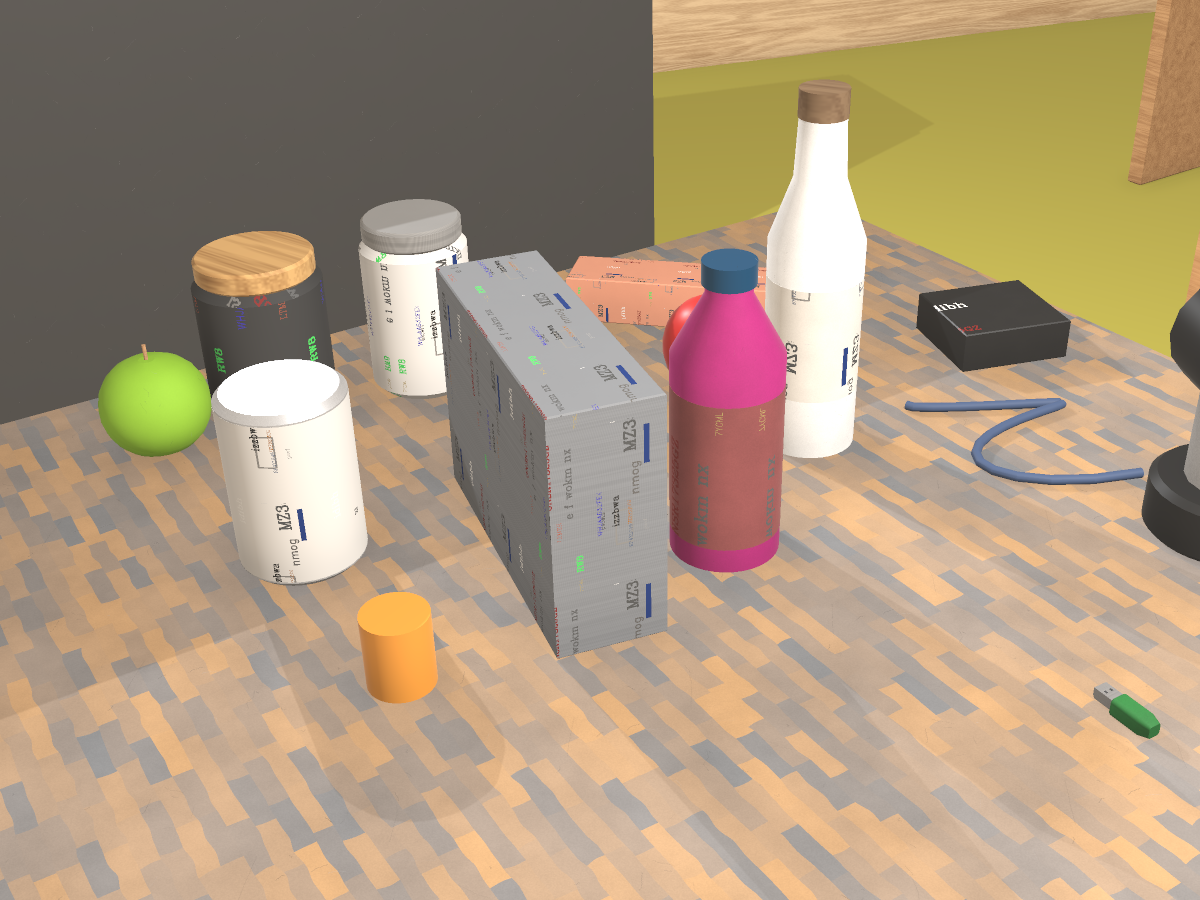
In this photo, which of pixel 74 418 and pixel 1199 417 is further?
pixel 74 418

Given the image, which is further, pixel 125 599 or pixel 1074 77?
pixel 1074 77

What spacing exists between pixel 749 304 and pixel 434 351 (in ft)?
0.972

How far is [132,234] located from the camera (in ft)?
4.205

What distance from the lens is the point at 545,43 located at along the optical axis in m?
1.425

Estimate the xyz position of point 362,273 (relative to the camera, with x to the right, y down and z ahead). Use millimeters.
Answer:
(-160, -119, 979)

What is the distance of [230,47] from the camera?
1.259 metres

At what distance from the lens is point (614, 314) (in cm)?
110.1

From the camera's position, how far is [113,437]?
0.927m

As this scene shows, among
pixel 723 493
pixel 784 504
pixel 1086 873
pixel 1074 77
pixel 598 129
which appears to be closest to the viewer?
pixel 1086 873

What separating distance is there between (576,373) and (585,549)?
0.089 meters

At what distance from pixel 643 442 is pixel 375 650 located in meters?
0.167

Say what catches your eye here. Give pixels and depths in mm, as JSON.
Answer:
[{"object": "jar", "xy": [259, 303], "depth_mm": 920}, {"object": "can", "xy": [291, 470], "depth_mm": 778}]

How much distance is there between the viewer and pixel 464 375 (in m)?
0.828

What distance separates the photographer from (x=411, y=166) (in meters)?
1.402

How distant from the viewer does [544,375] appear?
72.1 cm

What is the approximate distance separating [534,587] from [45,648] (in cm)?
26.4

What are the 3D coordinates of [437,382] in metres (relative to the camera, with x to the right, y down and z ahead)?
(-0.112, -0.046, 0.998)
